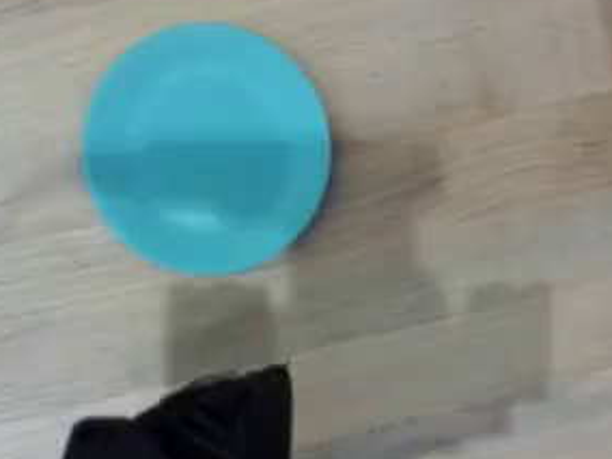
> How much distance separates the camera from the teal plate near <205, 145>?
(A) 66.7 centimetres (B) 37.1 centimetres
B
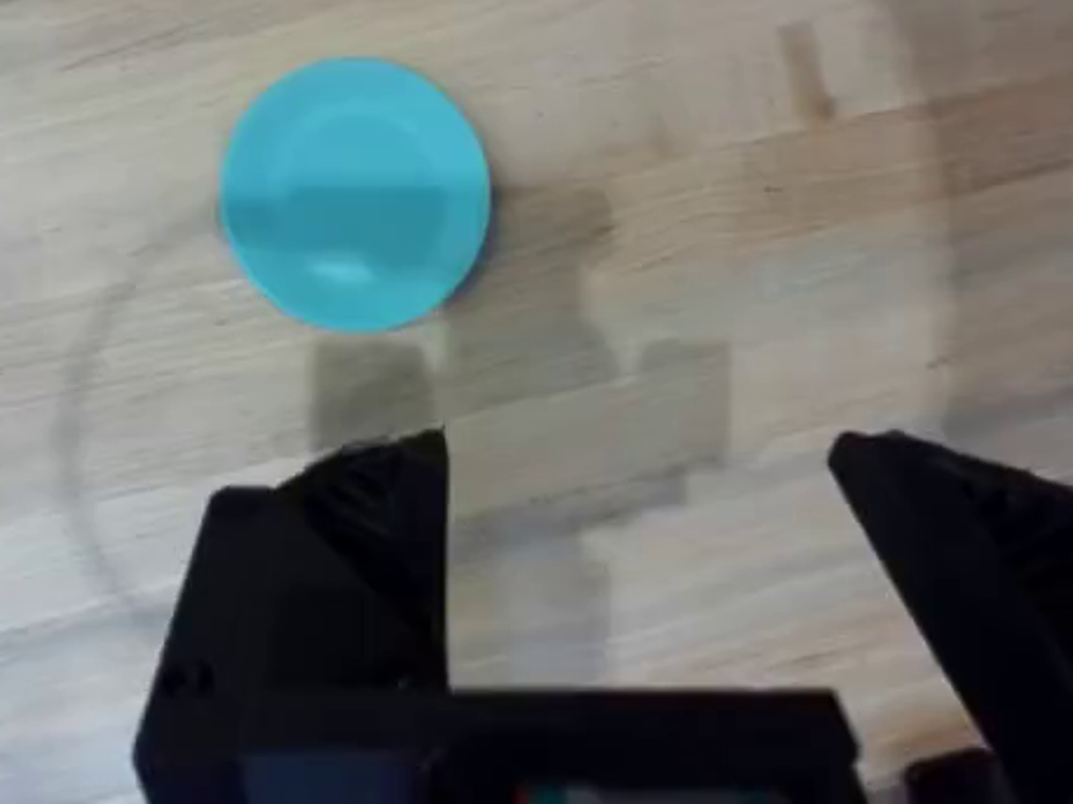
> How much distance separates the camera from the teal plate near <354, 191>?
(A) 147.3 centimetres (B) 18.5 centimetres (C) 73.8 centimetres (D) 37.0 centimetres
D
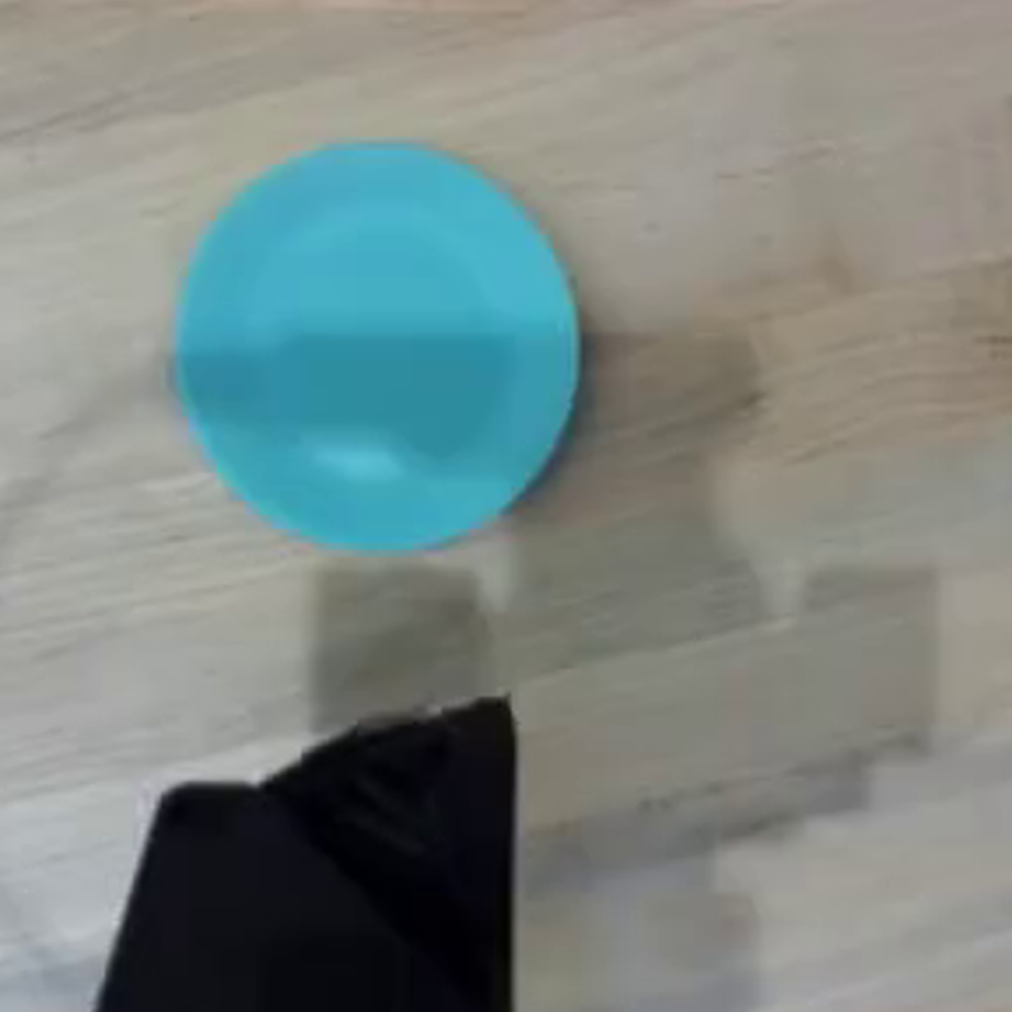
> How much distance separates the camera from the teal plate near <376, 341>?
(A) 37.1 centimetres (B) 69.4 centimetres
A
